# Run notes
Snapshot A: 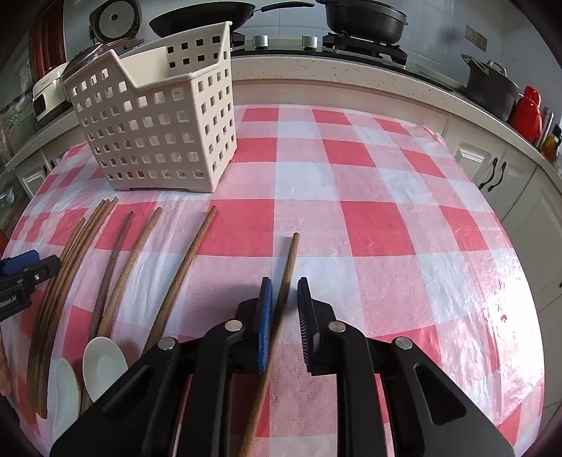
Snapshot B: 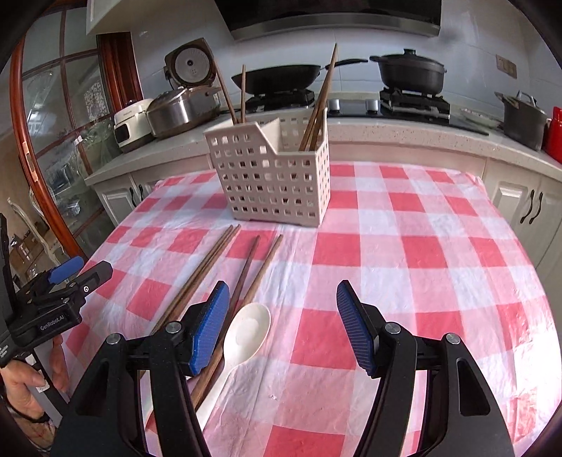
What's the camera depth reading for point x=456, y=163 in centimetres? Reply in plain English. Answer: About 37.3 centimetres from the camera.
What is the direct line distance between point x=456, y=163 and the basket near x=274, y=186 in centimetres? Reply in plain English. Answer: My estimate is 44.8 centimetres.
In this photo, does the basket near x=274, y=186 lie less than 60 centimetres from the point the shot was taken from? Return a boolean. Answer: true
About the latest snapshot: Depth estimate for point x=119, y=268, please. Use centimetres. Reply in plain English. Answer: Roughly 29.4 centimetres from the viewpoint.
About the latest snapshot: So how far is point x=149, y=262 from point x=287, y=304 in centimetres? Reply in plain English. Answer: About 23.2 centimetres.
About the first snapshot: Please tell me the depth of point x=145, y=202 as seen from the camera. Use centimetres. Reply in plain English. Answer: Somewhere near 18.2 centimetres.
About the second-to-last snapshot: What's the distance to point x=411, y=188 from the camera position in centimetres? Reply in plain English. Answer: 20.1 centimetres from the camera.
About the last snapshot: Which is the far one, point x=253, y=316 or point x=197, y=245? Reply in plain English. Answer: Point x=197, y=245.
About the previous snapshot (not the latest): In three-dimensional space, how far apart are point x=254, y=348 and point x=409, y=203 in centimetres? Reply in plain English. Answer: I'd say 19.1 centimetres.
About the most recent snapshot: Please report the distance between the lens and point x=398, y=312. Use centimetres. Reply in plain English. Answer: Somewhere near 17.8 centimetres.
